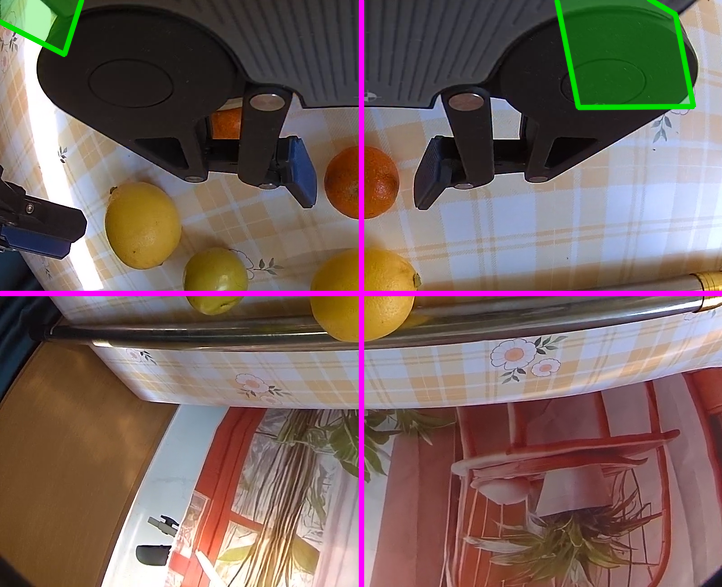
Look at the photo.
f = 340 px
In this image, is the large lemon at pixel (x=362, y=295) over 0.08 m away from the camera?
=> Yes.
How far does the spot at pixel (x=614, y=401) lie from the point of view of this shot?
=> 0.509 m.
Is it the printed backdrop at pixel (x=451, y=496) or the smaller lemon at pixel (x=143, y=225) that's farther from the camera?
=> The printed backdrop.
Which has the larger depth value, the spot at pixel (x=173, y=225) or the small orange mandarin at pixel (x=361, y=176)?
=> The spot at pixel (x=173, y=225).
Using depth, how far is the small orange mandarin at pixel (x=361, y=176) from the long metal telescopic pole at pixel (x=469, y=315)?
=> 0.113 m.
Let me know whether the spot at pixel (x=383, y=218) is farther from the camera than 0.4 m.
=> No.
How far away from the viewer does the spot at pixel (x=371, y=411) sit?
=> 0.645 m.
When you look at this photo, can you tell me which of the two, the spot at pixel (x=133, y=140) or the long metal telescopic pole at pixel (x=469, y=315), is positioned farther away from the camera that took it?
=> The long metal telescopic pole at pixel (x=469, y=315).
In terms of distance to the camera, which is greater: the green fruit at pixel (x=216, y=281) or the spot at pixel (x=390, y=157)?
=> The green fruit at pixel (x=216, y=281).
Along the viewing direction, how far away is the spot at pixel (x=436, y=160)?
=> 0.097 m.
